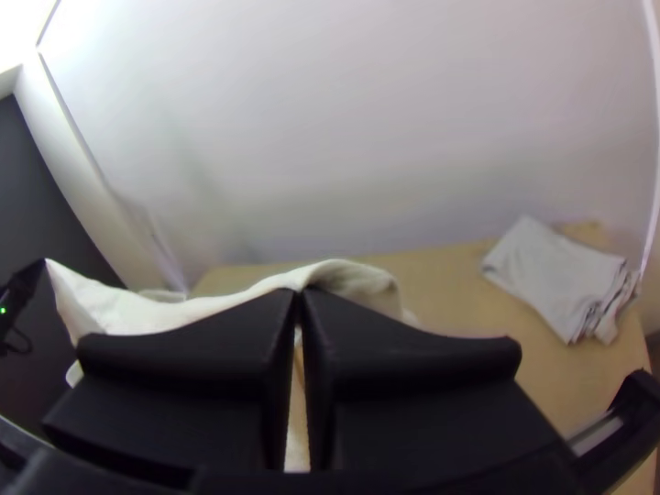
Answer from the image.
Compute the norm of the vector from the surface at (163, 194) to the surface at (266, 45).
Roughly 701 millimeters
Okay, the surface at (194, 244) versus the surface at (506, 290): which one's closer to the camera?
The surface at (506, 290)
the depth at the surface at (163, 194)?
Roughly 1036 millimeters
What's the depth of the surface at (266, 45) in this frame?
Roughly 596 millimeters
